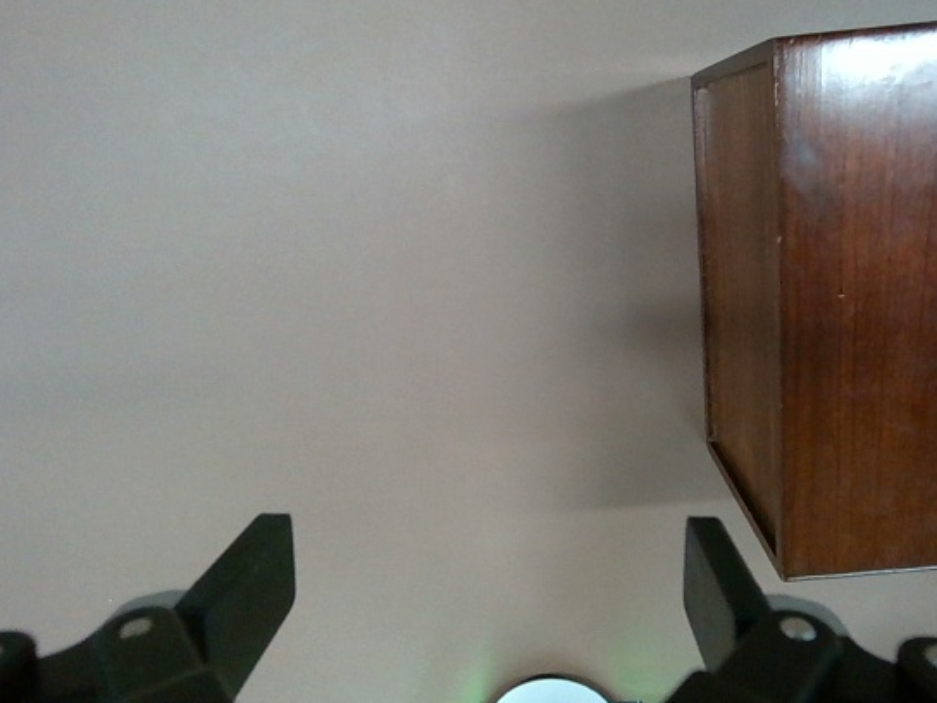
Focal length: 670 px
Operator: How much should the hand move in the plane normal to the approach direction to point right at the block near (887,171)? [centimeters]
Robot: right: 21.6; up: 11.7
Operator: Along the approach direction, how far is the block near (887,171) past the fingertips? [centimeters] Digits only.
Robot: 23.0
